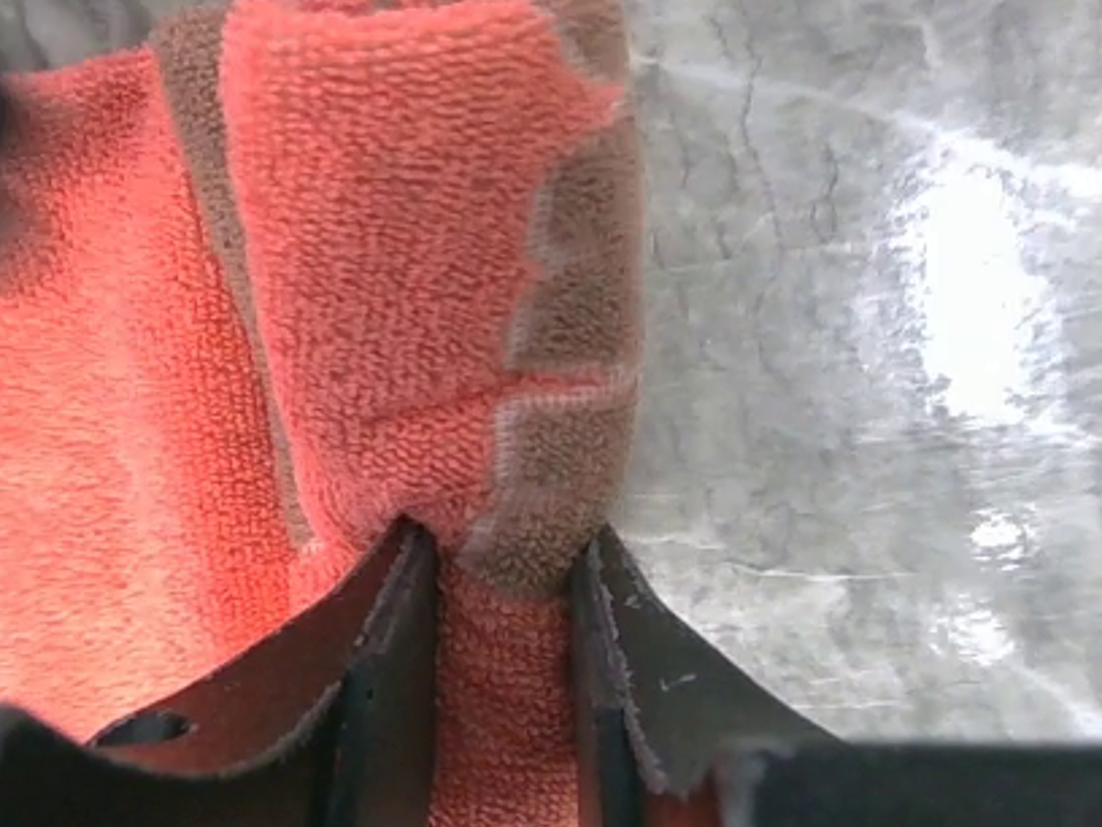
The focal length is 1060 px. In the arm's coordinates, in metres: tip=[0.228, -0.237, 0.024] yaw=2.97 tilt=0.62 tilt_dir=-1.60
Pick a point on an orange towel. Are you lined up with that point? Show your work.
Orange towel: at (371, 217)
Going straight down, the gripper lands at: (529, 497)
Offset right in the picture: about -0.014 m
Offset up in the picture: about 0.045 m
Picture right, in the arm's axes = (cos(yaw), sin(yaw)) = (cos(2.97), sin(2.97)) = (-0.985, 0.171)
Picture up, in the arm's axes = (-sin(yaw), cos(yaw)) = (-0.171, -0.985)
Move = offset right * picture right + offset up * picture up = -0.014 * (-0.985, 0.171) + 0.045 * (-0.171, -0.985) = (0.006, -0.047) m
New position = tip + move = (0.228, -0.237) + (0.006, -0.047) = (0.234, -0.284) m
Length of the move = sqrt(0.006^2 + (-0.047)^2) = 0.047 m
Lined up (within 0.02 m)? 0.047 >= 0.02, so no
